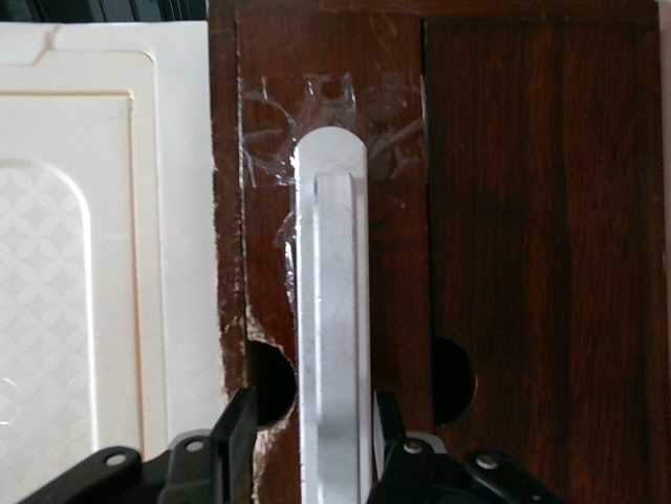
I want to know how far the long white bar handle at (331, 315) is from the camera. Use inches. Leave out the unit. 6.1
Depth of the surface at (631, 101) from the viewer? Use inches. Leave out the unit. 7.6
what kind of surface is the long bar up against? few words Dark brown wood-look panel
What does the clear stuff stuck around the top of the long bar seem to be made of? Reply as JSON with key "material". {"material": "plastic"}
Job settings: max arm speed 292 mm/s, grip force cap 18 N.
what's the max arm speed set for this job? The max arm speed is set to 292 mm/s.
Checking: how far is the cream panel at (105, 263) from my camera right now? Use inches. Leave out the unit. 7.6
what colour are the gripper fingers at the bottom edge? Black
